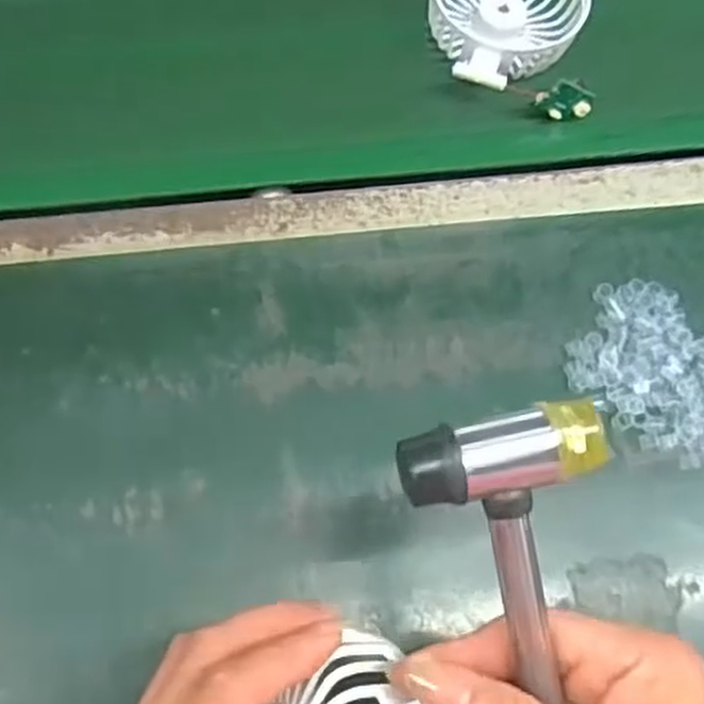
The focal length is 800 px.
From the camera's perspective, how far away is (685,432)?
15.56 inches

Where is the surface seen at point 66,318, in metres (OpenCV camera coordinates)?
(-0.140, -0.016, 0.380)

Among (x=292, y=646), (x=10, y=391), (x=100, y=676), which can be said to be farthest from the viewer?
(x=10, y=391)

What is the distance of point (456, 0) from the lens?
47.6 cm

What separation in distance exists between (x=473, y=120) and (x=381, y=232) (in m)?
0.11

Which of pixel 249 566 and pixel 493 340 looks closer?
pixel 249 566

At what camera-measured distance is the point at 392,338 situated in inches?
15.72

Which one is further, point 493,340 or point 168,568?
point 493,340

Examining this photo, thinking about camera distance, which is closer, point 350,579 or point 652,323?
point 350,579

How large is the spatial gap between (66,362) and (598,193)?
294 millimetres

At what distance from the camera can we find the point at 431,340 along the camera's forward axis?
15.84 inches

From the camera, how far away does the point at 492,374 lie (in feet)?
1.32

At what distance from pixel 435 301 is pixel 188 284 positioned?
0.409 feet

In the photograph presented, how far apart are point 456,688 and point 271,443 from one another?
0.15 m

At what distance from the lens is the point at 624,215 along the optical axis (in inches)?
17.33

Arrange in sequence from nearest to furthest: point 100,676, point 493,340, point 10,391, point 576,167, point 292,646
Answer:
point 292,646 < point 100,676 < point 10,391 < point 493,340 < point 576,167

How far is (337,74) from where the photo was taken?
1.592 feet

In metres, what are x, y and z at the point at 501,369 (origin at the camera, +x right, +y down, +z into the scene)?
(0.073, 0.009, 0.403)

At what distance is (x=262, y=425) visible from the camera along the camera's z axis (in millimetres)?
373

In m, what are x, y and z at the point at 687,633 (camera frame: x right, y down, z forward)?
(0.147, 0.125, 0.368)

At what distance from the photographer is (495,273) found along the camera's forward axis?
0.42 metres

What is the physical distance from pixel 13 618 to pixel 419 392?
0.21 meters

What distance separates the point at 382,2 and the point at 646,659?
391mm
